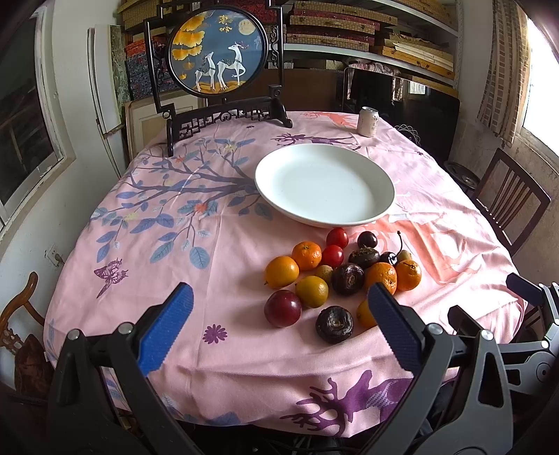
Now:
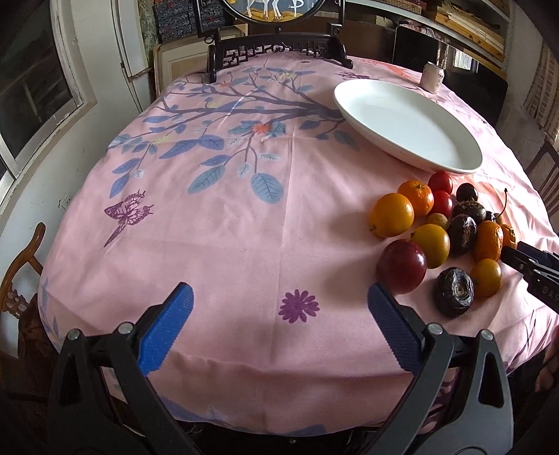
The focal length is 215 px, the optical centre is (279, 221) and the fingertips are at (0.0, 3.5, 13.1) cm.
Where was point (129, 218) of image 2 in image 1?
[112, 279]
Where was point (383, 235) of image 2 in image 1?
[275, 287]
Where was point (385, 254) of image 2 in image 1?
[267, 302]
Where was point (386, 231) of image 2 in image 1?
[276, 284]
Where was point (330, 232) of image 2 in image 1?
[239, 287]
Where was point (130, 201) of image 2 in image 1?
[112, 266]
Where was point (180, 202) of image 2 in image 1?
[145, 269]
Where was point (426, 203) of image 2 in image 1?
[311, 259]
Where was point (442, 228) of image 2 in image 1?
[321, 278]
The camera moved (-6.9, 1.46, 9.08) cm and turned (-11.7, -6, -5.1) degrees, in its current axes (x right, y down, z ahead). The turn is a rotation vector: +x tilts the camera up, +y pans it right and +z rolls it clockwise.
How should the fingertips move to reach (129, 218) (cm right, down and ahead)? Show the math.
In image 1: (112, 279)
Lens distortion: too large to triangulate
Estimated depth ≈ 18.2 cm
Right of the camera ≈ -15.5 cm
Down from the camera ≈ -0.3 cm
Offset = (right, down, depth) − fingertips = (-15.5, -0.3, 18.2) − (0.0, 3.5, 13.1) = (-15.5, -3.8, 5.1) cm
Would closing now pinch that exact spot? no
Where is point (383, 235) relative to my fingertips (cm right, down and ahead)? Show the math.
In image 1: (275, 287)
Lens distortion: too large to triangulate
Estimated depth ≈ 16.1 cm
Right of the camera ≈ 8.5 cm
Down from the camera ≈ 1.1 cm
Offset = (right, down, depth) − fingertips = (8.5, 1.1, 16.1) − (0.0, 3.5, 13.1) = (8.5, -2.4, 3.0) cm
Would closing now pinch that exact spot? no
